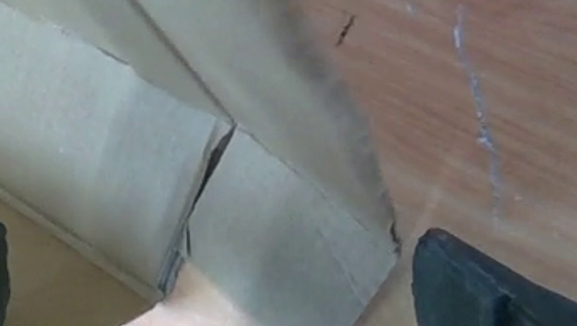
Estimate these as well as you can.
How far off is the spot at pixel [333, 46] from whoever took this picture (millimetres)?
161 mm or so.
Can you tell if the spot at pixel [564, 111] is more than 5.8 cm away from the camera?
yep
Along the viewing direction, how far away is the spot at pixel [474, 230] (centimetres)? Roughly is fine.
About 15 cm from the camera.
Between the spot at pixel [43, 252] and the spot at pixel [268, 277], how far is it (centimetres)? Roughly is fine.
About 6 cm, straight-line.
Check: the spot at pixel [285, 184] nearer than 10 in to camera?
yep
